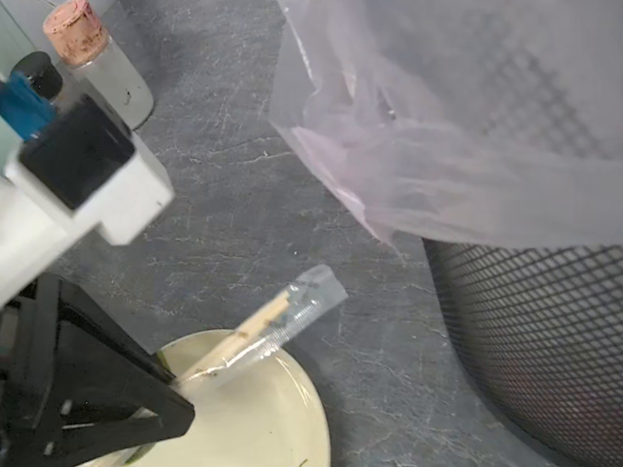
Prompt: Estimate how far from the lens point <96, 435> is. Measure in metres.
Response: 0.21

Prompt: How far is point <96, 435> to point <200, 25>, in metres?
Response: 0.50

Prompt: What is the distance between the camera and point <451, 428>, in metres?
Response: 0.27

Prompt: Camera-to-point <291, 272> range, in metres?
Response: 0.35

Prompt: depth check: point <125, 97> vs point <200, 25>, which is farther
Response: point <200, 25>

